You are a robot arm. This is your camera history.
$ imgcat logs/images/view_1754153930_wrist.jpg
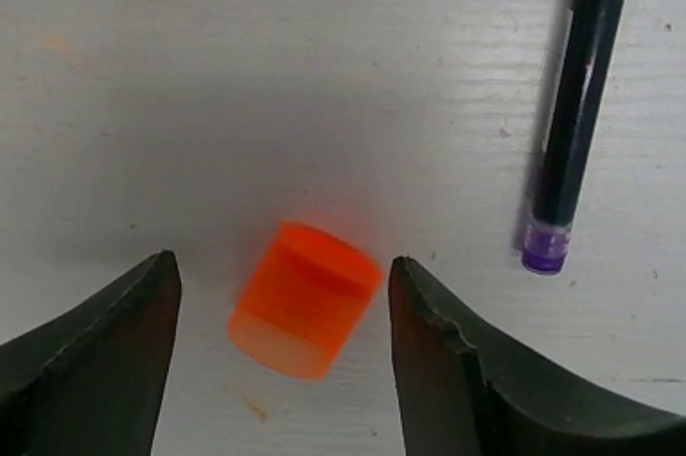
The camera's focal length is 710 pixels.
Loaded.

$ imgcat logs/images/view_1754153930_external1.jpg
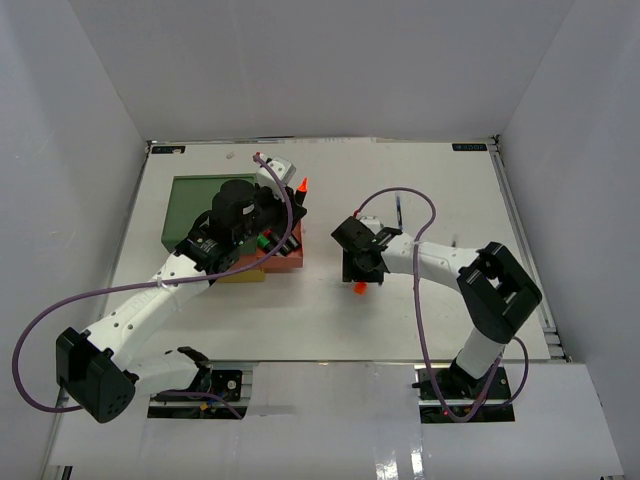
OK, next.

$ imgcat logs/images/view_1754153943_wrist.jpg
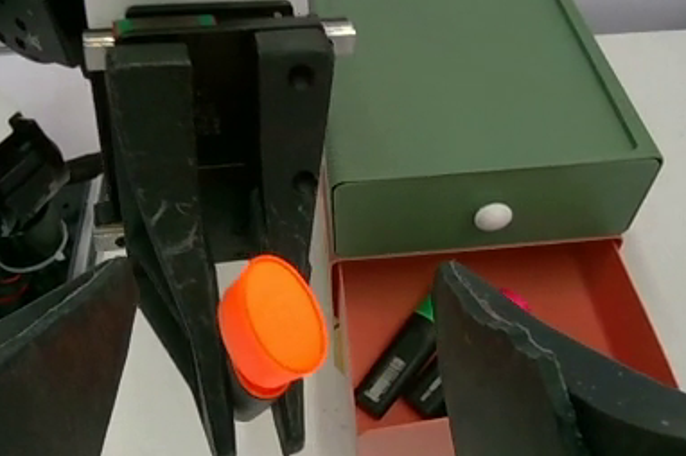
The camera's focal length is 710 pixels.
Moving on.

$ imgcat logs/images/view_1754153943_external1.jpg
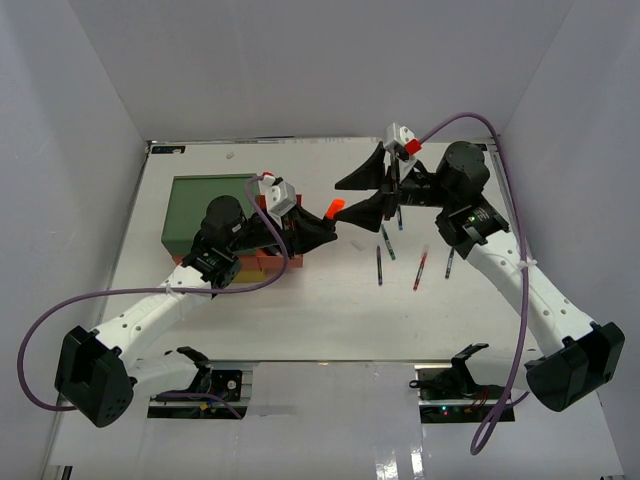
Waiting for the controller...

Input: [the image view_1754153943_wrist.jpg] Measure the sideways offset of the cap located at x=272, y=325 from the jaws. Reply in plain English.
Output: 2 millimetres to the left, roughly.
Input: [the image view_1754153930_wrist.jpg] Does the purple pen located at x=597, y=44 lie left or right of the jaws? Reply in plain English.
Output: Right, that's it.
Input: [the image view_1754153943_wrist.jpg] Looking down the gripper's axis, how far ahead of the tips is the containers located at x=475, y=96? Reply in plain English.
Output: Approximately 237 millimetres.
